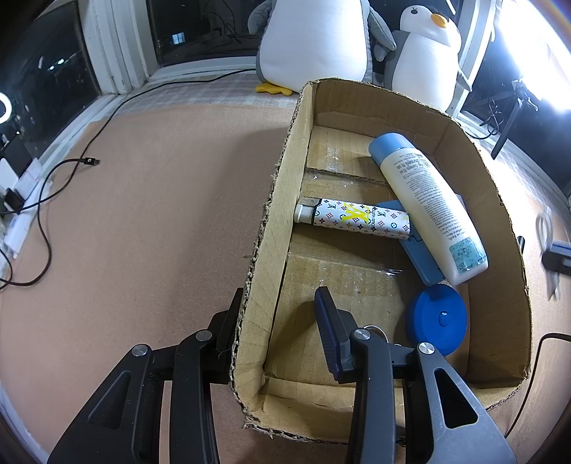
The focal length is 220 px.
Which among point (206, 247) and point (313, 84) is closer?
point (206, 247)

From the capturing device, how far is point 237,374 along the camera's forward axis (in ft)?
0.201

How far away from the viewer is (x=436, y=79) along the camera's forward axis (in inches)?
7.91

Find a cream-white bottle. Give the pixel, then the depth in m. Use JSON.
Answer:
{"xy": [431, 211], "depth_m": 0.123}

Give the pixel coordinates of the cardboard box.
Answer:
[496,199]

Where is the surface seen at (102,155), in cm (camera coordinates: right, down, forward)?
(-25.1, -11.5, 21.6)

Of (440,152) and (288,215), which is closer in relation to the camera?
(288,215)

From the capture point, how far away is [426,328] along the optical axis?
104 mm

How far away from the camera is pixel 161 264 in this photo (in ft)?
0.472

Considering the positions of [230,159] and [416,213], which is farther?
[230,159]

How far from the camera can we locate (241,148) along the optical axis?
20.6 cm

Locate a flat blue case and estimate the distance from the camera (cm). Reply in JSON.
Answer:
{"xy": [420, 257], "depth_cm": 12.6}

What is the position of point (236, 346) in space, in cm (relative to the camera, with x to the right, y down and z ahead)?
(-1.4, 3.5, 6.4)

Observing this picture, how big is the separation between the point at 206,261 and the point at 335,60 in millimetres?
287

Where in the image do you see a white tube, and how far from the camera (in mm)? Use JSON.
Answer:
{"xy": [357, 219], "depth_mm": 141}

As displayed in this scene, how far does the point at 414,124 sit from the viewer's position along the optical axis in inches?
7.41

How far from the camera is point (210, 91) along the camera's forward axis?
0.291 metres

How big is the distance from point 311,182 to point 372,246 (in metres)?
0.072

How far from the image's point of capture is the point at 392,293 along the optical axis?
13.0cm

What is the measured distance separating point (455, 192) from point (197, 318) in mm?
253

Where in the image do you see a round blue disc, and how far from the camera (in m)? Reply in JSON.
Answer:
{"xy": [437, 319], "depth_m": 0.106}

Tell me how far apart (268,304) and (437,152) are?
254mm
